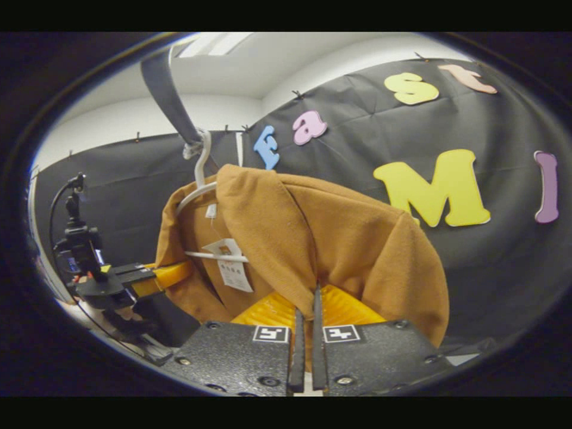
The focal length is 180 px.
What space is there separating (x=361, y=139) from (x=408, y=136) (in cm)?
17.9

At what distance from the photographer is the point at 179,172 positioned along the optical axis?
3.417 feet

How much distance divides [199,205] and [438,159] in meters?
0.601

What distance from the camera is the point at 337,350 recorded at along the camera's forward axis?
0.155 feet

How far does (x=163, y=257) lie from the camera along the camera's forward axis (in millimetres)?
192

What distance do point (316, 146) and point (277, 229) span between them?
0.672 m

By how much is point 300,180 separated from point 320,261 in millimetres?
76

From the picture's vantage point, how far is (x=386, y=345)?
0.043 m

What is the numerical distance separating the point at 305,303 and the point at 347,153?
648 millimetres

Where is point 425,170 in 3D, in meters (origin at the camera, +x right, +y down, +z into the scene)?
(0.418, -0.168, 0.407)

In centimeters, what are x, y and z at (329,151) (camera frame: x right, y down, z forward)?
(16.8, -29.0, 66.9)

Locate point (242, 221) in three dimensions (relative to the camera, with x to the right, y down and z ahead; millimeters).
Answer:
(-33, 6, 134)

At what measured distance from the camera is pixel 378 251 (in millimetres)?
122

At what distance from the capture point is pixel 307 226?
138 mm

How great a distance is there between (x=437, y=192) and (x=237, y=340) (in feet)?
1.958

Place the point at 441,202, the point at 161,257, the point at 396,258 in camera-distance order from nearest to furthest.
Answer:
1. the point at 396,258
2. the point at 161,257
3. the point at 441,202

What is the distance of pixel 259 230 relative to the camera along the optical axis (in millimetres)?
132

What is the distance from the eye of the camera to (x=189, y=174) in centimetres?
103.8

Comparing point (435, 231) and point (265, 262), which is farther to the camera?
point (435, 231)

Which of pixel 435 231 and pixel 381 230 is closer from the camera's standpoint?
pixel 381 230

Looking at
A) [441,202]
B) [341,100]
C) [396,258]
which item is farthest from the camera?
[341,100]

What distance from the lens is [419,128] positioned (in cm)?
36.8

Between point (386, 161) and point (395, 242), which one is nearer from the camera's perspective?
point (395, 242)
